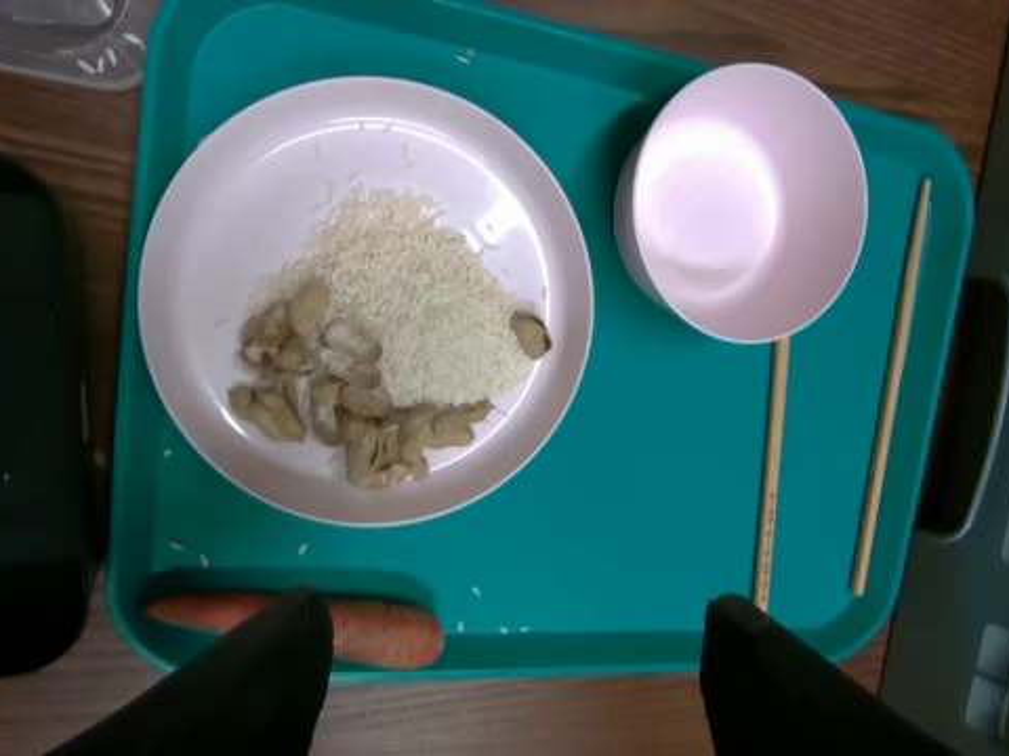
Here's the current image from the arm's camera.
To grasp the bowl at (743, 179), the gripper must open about 11 cm.
